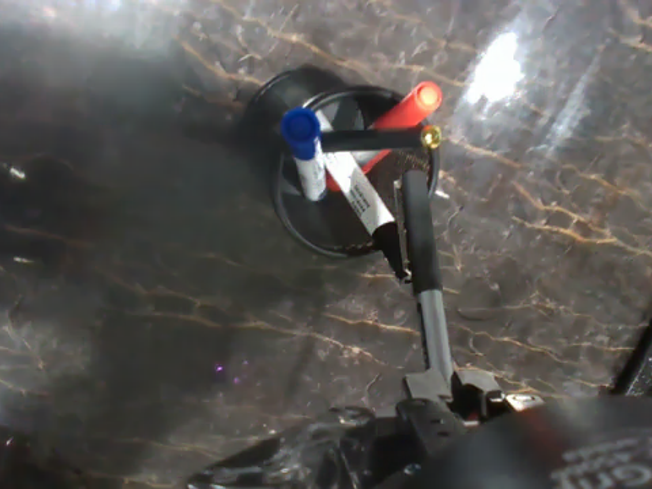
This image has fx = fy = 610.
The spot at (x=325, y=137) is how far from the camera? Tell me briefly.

Roughly 28.7 cm.

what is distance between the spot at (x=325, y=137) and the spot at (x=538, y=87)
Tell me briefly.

~21.6 cm

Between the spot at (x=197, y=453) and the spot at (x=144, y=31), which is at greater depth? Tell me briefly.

The spot at (x=197, y=453), it's more distant.

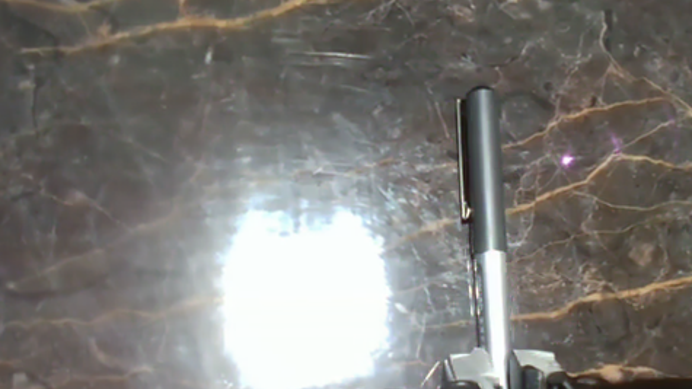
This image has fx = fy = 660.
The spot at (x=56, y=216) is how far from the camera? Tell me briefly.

Roughly 22.4 cm.

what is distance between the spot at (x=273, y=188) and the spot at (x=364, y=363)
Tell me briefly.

~6.7 cm

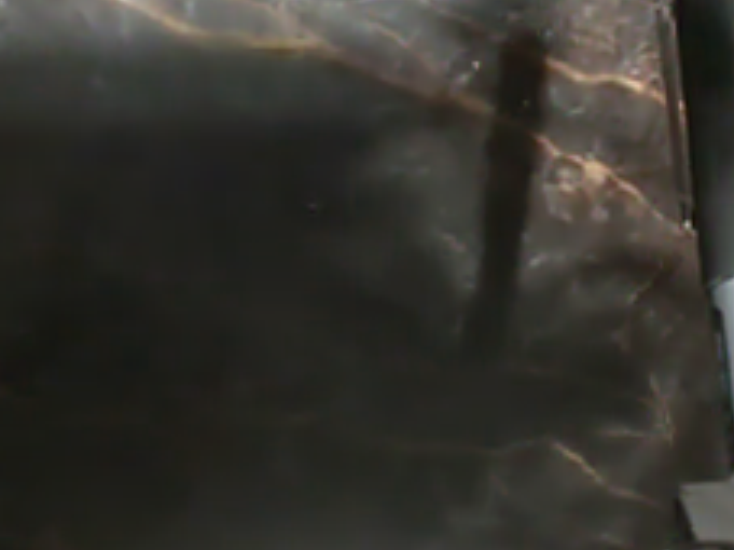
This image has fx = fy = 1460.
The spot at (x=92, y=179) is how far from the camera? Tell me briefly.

Roughly 36.6 cm.

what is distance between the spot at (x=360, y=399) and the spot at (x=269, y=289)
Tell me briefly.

~3.9 cm

